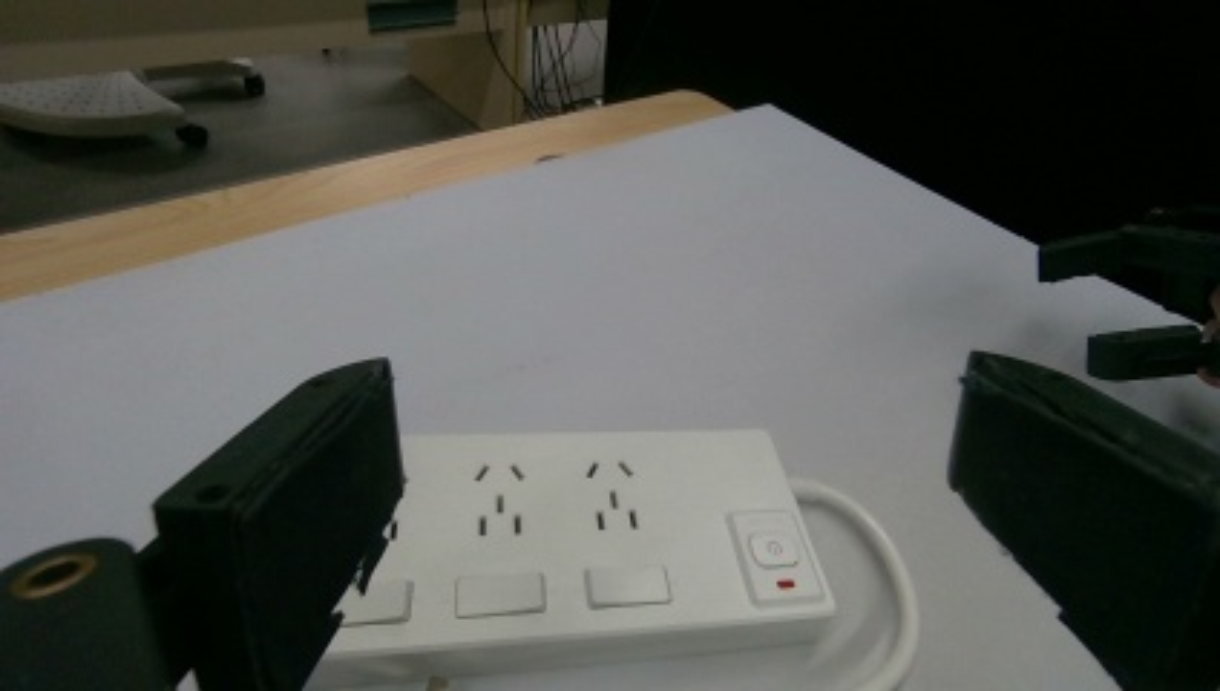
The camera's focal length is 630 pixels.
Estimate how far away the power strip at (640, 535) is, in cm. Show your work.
Actual size ≈ 15.9 cm
Edge pixels: (380, 562), (801, 520)
Size in the image = √((801 - 380)² + (562 - 520)²) = 423 px
Depth = focal length × actual size / size in the image = 630 × 15.9 / 423 = 23.7 cm
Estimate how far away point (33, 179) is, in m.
1.40
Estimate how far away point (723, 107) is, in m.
0.66
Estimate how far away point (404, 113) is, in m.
1.87
